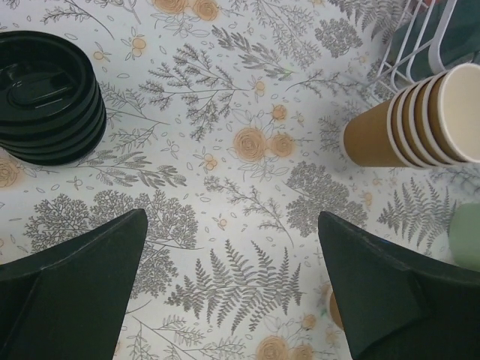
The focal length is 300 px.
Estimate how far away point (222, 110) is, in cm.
32.7
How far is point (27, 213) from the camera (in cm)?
26.1
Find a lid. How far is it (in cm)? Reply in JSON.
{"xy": [46, 71], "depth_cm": 22.4}
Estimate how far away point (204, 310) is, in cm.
30.8
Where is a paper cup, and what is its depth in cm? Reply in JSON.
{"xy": [454, 103], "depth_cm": 24.5}
